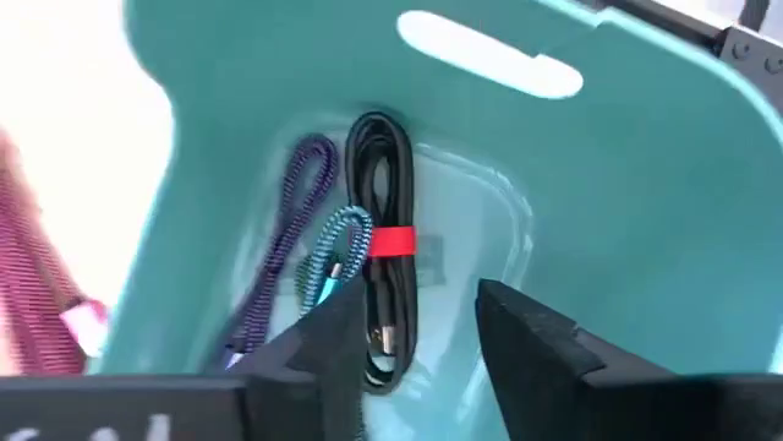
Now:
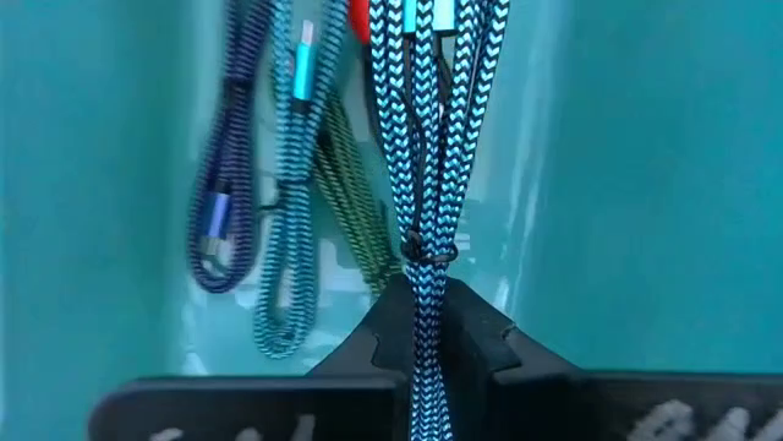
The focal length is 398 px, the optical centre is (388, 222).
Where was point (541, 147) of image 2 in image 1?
hidden
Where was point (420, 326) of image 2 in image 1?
on the gripper
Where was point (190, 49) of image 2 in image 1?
[247, 226]
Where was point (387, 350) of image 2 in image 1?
on the gripper
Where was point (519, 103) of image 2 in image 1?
hidden
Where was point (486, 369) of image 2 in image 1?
on the gripper
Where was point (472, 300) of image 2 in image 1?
on the gripper
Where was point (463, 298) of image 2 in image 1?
on the gripper
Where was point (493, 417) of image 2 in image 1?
on the gripper
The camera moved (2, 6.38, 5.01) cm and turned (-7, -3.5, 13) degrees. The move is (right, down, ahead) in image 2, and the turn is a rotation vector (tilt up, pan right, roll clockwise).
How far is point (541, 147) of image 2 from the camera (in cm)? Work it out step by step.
Match in image 1: hidden, so can't triangulate
Depth ~ 17.5 cm
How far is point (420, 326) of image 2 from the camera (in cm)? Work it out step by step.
Match in image 1: it moves with the camera, so can't triangulate
Depth ~ 9.2 cm
